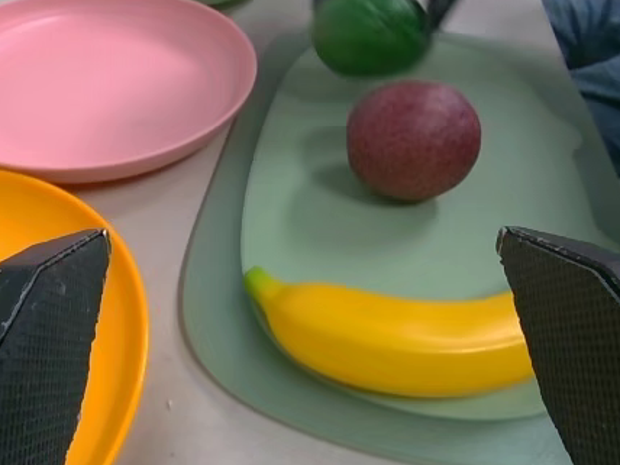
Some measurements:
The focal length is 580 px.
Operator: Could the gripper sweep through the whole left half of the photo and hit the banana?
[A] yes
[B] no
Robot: [B] no
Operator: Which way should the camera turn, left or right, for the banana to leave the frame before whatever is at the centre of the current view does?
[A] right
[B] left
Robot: [B] left
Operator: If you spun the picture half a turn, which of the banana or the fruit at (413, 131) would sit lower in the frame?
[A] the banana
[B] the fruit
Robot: [B] the fruit
